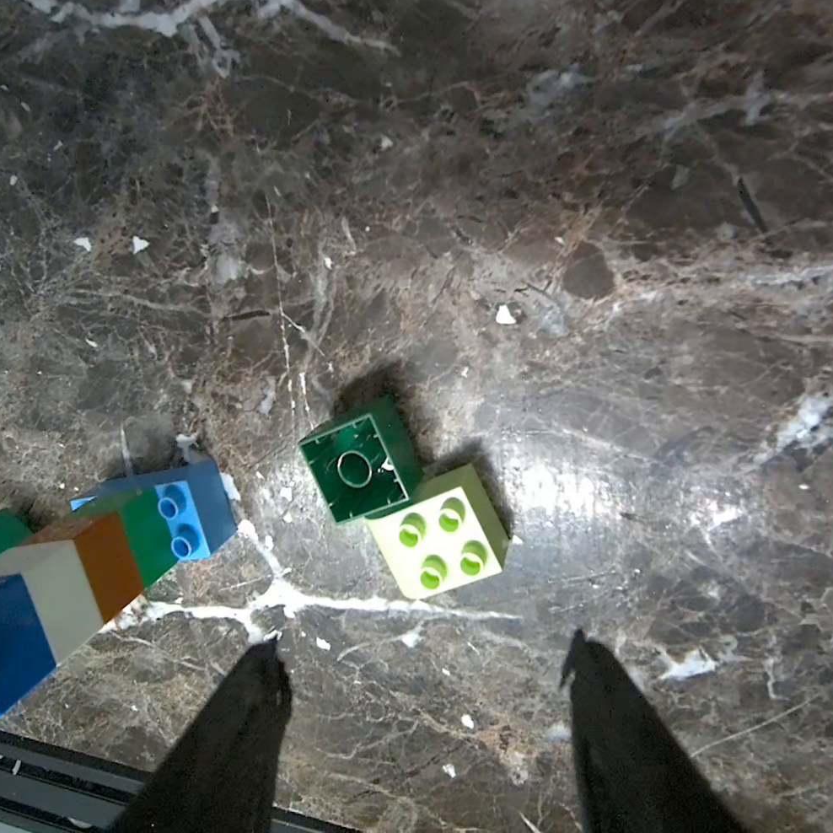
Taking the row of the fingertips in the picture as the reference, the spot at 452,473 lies above it.
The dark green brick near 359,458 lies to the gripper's left.
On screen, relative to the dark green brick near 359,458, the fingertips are lower.
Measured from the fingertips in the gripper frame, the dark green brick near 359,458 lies 23 mm left, 39 mm down and 103 mm forward.
